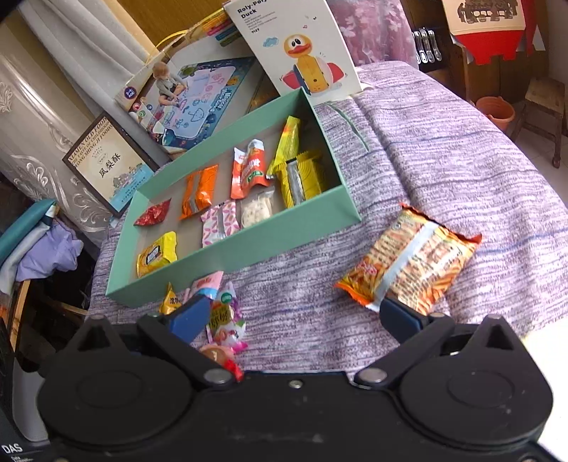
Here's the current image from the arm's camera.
Work out how far pixel (x=240, y=63) is from the camera's viewpoint. [meters] No need to be exact.
Answer: about 0.41 m
How far is pixel (x=122, y=277) from where the picture was taken in meters? No need to be exact.
Answer: about 0.37 m
What's the distance from my viewpoint to pixel (x=353, y=81) in meters? No need to be exact.
Answer: about 0.38 m
Is it the case that pixel (x=254, y=359) is closer to the camera than pixel (x=380, y=386)?
Answer: no
